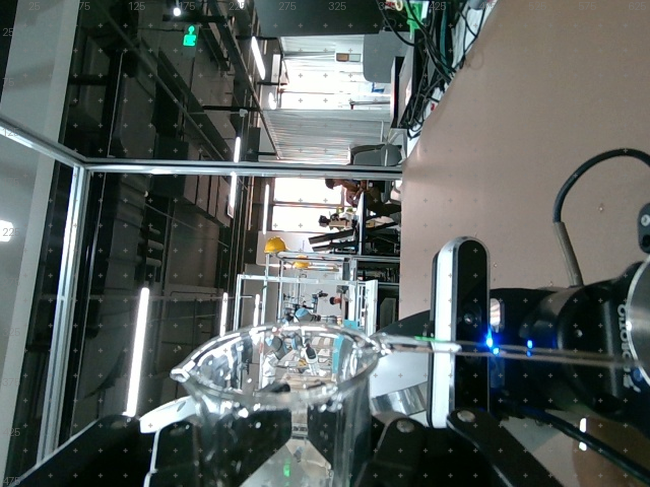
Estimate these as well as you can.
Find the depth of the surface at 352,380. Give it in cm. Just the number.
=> 10.4
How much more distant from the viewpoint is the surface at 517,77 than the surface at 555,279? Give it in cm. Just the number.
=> 10.7
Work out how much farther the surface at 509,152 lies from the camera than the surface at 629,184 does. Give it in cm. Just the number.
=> 21.6
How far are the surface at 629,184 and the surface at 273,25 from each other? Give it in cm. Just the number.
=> 95.4
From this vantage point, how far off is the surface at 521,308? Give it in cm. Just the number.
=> 20.4
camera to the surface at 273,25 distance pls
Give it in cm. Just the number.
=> 101.0
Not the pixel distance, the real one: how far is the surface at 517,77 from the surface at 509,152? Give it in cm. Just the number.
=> 9.6
